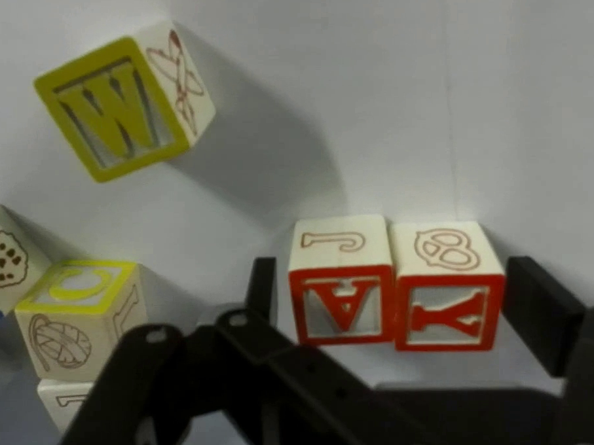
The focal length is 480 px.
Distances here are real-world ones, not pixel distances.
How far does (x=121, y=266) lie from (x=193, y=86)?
7.5cm

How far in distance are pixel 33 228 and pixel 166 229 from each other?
0.048 meters

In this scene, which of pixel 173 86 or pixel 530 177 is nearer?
pixel 173 86

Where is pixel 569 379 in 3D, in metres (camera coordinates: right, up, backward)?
(0.051, -0.029, -0.089)

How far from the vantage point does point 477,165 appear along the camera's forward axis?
0.150 m

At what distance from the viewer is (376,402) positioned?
8.2 centimetres

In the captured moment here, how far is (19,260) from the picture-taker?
0.166m

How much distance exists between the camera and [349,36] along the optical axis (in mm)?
134

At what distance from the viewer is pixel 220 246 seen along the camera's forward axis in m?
0.171

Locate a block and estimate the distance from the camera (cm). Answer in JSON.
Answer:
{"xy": [342, 305], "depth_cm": 14.4}

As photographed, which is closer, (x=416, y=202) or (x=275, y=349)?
(x=275, y=349)

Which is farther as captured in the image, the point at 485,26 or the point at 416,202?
the point at 416,202

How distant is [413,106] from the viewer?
142 millimetres

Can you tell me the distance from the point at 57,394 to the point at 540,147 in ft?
0.596

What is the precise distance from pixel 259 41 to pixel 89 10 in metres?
0.048

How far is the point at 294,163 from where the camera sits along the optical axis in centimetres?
15.4

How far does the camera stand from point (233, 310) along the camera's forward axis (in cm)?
12.0

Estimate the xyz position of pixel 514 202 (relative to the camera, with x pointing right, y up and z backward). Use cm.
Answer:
(7.1, 0.6, -15.5)
